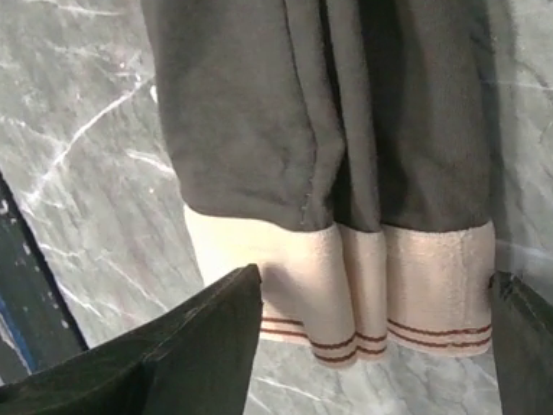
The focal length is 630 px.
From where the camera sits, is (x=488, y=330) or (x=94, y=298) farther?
(x=94, y=298)

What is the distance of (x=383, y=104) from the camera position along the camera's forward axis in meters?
0.13

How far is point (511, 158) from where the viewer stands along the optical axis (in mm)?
135

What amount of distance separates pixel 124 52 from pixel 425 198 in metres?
0.13

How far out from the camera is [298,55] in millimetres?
134

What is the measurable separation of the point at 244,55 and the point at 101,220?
14.7 cm

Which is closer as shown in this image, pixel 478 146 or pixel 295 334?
pixel 478 146

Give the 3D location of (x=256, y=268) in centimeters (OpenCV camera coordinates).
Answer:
(-0.4, 1.4, 15.3)

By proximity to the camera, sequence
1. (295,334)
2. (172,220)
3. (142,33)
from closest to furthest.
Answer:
1. (295,334)
2. (142,33)
3. (172,220)

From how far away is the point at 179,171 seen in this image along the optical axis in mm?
164

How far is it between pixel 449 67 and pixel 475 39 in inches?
0.49

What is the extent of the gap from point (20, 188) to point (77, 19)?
0.11m

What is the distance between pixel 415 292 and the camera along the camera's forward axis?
141 mm

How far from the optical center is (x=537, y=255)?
0.455ft

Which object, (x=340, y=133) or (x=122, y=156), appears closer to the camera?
(x=340, y=133)

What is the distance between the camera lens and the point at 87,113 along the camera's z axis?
9.71 inches

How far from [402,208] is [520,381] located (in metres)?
0.05

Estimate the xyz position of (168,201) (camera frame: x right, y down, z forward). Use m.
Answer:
(-0.037, -0.002, 0.233)

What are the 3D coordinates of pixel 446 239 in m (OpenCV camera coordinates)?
(0.037, 0.007, 0.133)

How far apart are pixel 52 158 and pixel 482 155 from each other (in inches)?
7.85

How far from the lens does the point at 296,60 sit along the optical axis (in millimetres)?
135

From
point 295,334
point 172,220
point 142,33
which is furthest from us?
point 172,220

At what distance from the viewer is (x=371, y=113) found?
13.4 cm
